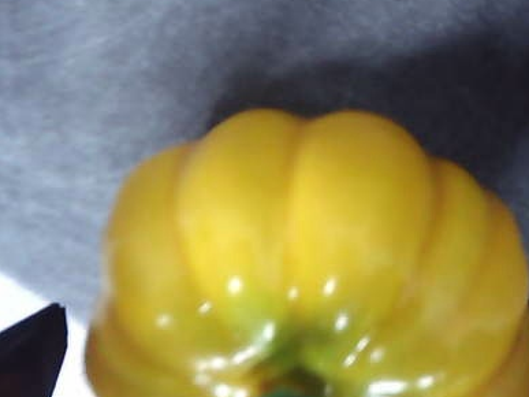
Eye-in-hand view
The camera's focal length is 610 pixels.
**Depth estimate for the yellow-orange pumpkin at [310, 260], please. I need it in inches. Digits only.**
3.5

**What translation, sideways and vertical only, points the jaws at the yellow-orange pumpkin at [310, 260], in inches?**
right by 0.1, up by 1.1

